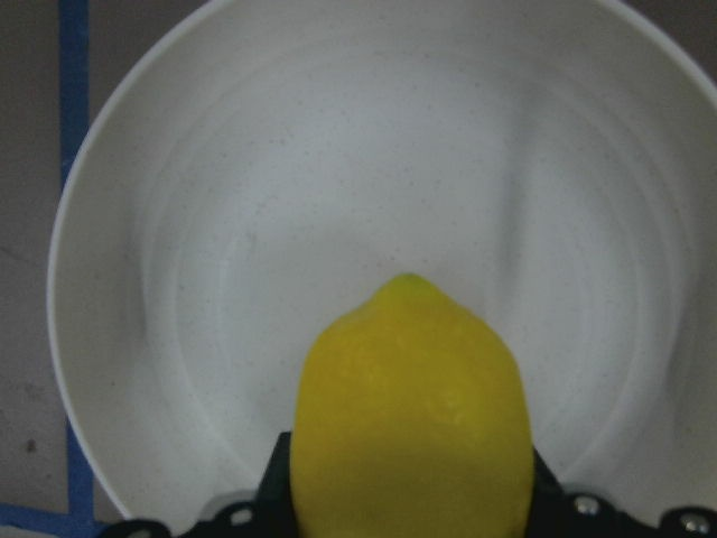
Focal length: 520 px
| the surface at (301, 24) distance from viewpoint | 5.4 inches |
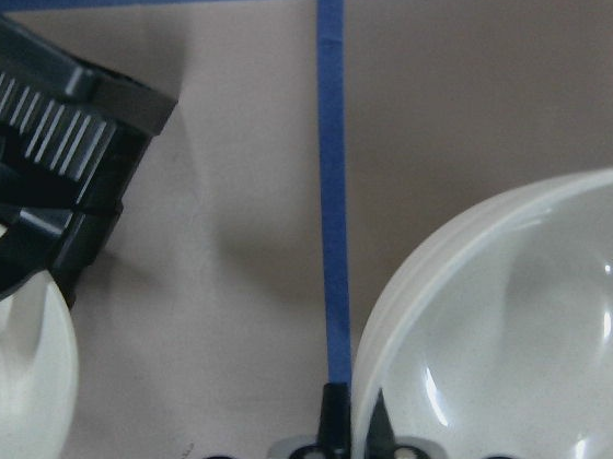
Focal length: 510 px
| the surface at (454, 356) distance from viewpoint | 8.2 inches |
